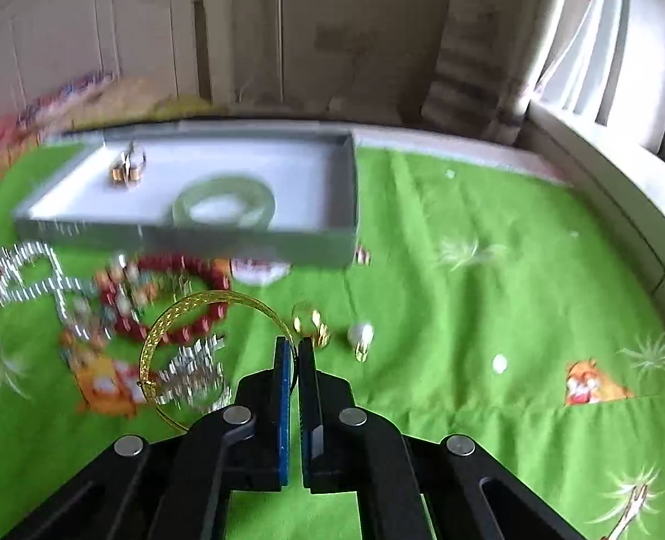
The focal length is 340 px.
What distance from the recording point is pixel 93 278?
19.4cm

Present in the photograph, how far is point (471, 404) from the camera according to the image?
0.153m

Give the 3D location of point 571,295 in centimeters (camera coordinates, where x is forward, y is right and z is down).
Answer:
(21.7, 18.6, 2.0)

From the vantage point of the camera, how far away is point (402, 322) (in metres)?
0.192

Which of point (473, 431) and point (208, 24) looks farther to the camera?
point (208, 24)

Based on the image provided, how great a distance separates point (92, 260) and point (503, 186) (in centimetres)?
39.5

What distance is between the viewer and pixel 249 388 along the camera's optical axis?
0.304 ft

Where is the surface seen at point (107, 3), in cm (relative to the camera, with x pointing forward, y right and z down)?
(70.7, -73.2, -92.2)

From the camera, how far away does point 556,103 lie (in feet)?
1.594

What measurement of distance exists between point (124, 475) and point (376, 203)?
0.862ft

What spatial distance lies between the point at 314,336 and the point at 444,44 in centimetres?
78.0

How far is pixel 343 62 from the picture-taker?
3.007 feet

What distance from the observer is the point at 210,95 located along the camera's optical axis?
3.195 feet

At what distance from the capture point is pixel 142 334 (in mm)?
161

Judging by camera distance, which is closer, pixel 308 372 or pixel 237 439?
pixel 237 439

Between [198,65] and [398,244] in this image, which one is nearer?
[398,244]

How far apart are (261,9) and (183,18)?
0.830 ft
